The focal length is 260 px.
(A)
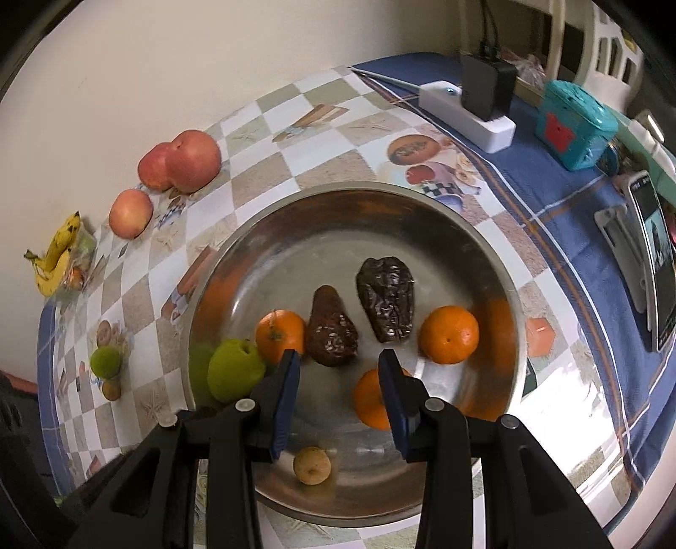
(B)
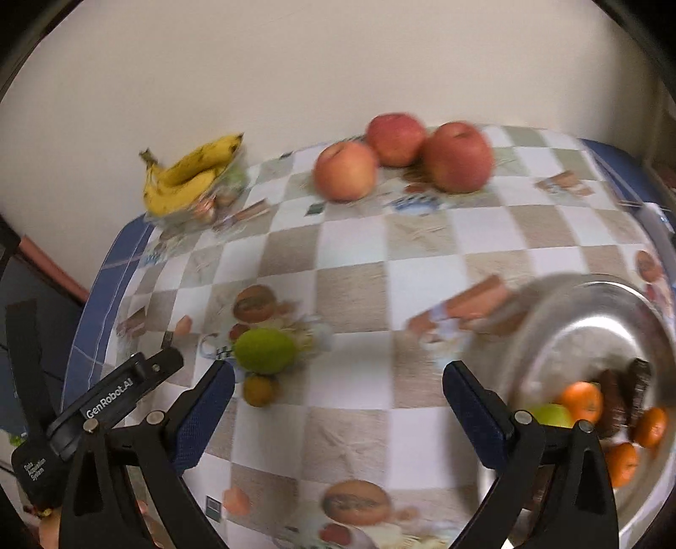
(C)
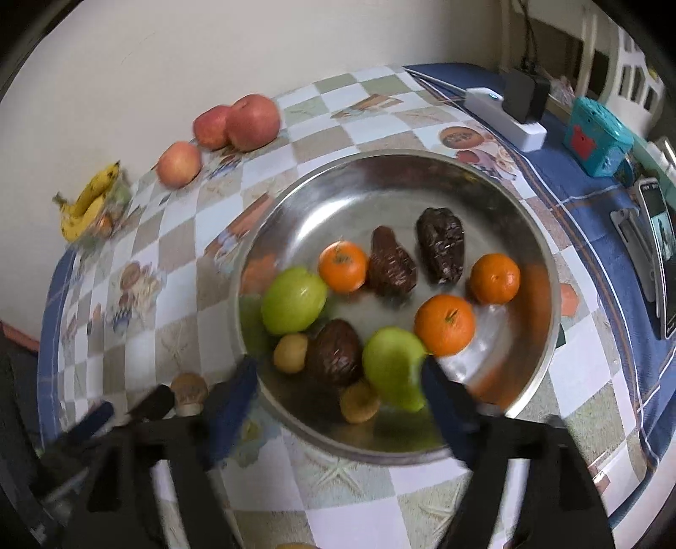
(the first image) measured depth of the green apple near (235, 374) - 15.0 cm
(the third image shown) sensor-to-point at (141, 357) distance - 21.9 cm
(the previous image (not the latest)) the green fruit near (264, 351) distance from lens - 18.9 cm
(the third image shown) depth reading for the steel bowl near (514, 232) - 16.0 cm
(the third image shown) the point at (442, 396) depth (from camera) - 8.2 cm
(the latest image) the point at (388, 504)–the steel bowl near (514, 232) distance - 21.5 cm
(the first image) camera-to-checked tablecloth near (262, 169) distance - 24.9 cm
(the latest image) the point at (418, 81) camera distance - 29.7 cm
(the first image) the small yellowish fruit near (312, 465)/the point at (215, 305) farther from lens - the point at (215, 305)
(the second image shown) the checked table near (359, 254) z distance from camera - 23.6 cm
